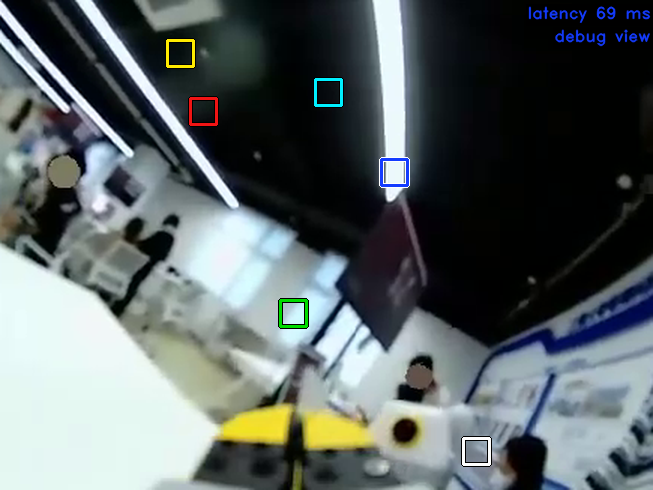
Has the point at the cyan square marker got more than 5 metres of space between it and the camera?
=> no
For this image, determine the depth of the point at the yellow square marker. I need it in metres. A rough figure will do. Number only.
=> 2.6
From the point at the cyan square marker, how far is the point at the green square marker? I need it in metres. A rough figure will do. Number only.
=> 3.0
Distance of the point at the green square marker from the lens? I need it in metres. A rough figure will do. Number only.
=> 4.4
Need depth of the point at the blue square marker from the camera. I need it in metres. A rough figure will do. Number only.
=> 2.2
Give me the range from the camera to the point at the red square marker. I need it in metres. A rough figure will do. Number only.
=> 3.4
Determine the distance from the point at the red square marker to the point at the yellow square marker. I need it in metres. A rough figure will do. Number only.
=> 1.0
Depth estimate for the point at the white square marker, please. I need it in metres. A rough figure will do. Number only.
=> 2.1
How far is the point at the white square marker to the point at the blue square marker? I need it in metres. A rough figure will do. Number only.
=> 2.5
